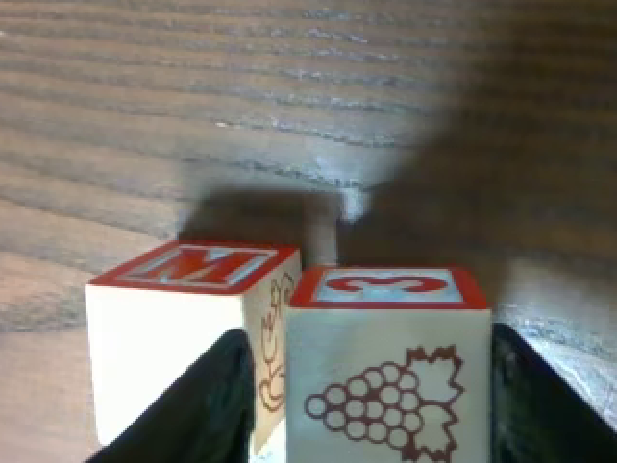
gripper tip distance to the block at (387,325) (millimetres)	14
